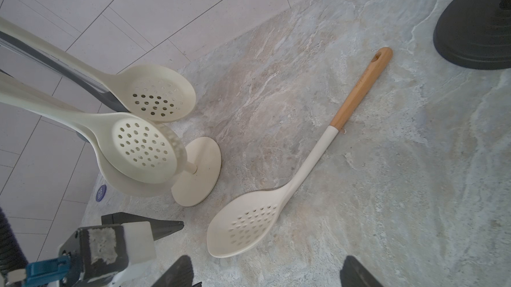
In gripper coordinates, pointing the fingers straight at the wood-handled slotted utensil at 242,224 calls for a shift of 0.04 m to the left and 0.13 m down.
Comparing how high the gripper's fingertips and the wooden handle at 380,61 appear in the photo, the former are lower.
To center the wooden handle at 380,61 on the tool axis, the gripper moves 0.16 m to the right and 0.08 m up.
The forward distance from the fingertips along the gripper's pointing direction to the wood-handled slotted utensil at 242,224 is 0.15 m.
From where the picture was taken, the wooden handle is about 0.27 m away.
